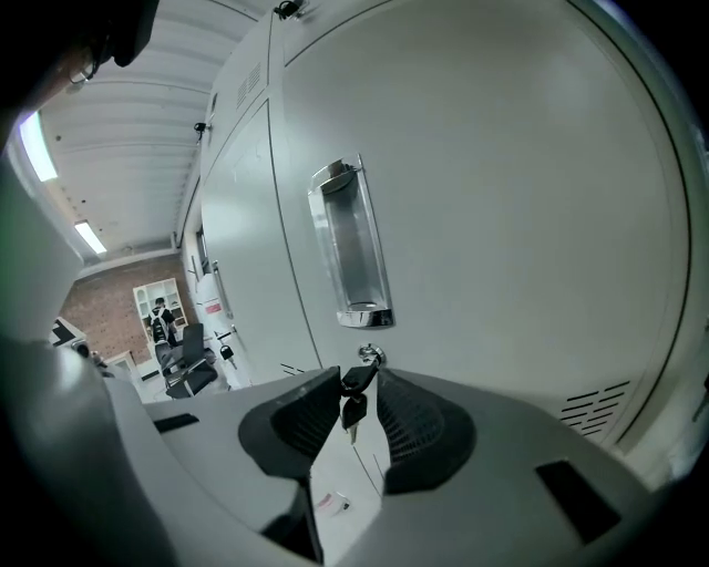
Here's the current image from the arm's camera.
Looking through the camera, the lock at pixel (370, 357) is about 120 millimeters away.
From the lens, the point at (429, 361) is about 99 millimeters away.
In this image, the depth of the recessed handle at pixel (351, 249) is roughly 110 millimeters.
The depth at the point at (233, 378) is 1092 millimeters.
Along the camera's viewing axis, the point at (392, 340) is 109 millimeters out.
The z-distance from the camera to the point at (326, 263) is 125 millimeters.
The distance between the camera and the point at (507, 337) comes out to 73 millimeters.
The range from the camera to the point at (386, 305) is 106 millimeters.
